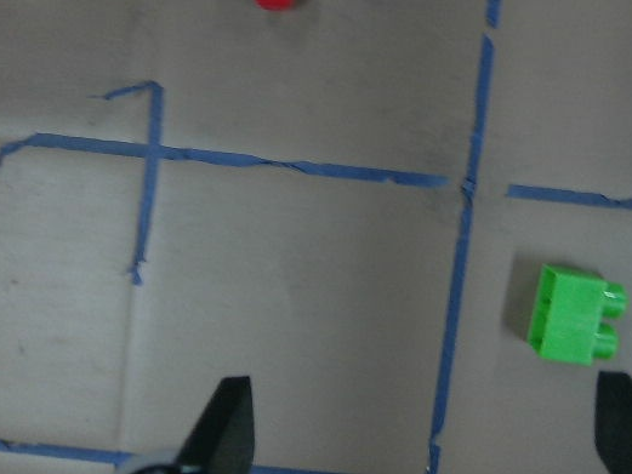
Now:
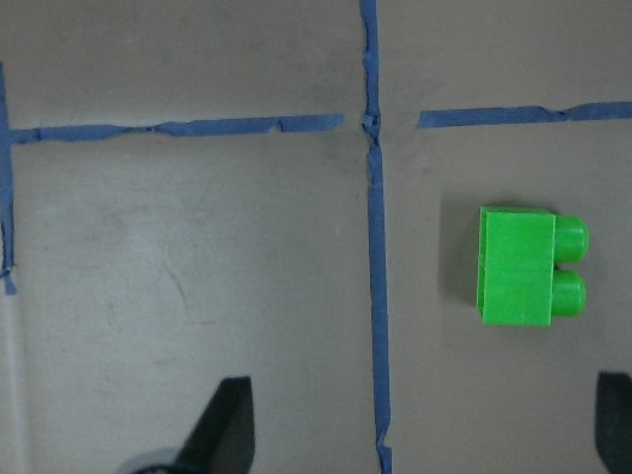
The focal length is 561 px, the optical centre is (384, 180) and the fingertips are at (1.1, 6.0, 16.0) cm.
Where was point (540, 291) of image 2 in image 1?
[585, 338]
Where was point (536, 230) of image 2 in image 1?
[589, 290]
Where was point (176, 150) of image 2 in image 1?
[304, 185]
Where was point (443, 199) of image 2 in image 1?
[515, 254]
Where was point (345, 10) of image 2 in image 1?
[463, 96]
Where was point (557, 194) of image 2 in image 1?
[603, 263]
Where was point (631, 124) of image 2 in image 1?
out of view
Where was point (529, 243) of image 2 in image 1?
[583, 299]
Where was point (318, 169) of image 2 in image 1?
[420, 217]
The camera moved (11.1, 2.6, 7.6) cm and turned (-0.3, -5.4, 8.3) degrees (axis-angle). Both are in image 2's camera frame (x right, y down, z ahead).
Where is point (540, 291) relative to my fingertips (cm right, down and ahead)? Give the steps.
In image 1: (585, 338)
Lens distortion: small
Without the rotation = (585, 338) rotated by (0.3, 5.4, -8.3) degrees = (668, 306)
Parallax in x = 668 - 540 = 128 px
Pixels from centre = 668 - 384 = 284 px
Depth = (focal length · move right - pixels from centre · move ahead) / parallax = (561 · 11.1 - 284 · 7.6) / 128 = (6227.1 - 2158.4) / 128 = 4068.7 / 128 = 31.8 cm
Right of the camera = (x - centre x) · depth / focal length = (540 - 384) · 31.8 / 561 = 8.8 cm
Down from the camera = (y - centre y) · depth / focal length = (291 - 180) · 31.8 / 561 = 6.3 cm
Offset = (right, down, depth) - fingertips = (8.8, 6.3, 31.8) - (1.1, 6.0, 16.0) = (7.7, 0.3, 15.8) cm
Between the fingers? no
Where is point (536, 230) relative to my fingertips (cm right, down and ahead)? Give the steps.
In image 1: (589, 290)
Lens distortion: small
Without the rotation = (589, 290) rotated by (0.3, 5.4, -8.3) degrees = (665, 256)
Parallax in x = 665 - 536 = 129 px
Pixels from centre = 665 - 384 = 281 px
Depth = (focal length · move right - pixels from centre · move ahead) / parallax = (561 · 11.1 - 281 · 7.6) / 129 = (6227.1 - 2135.6) / 129 = 4091.5 / 129 = 31.7 cm
Right of the camera = (x - centre x) · depth / focal length = (536 - 384) · 31.7 / 561 = 8.6 cm
Down from the camera = (y - centre y) · depth / focal length = (230 - 180) · 31.7 / 561 = 2.8 cm
Offset = (right, down, depth) - fingertips = (8.6, 2.8, 31.7) - (1.1, 6.0, 16.0) = (7.5, -3.2, 15.7) cm
Between the fingers? no
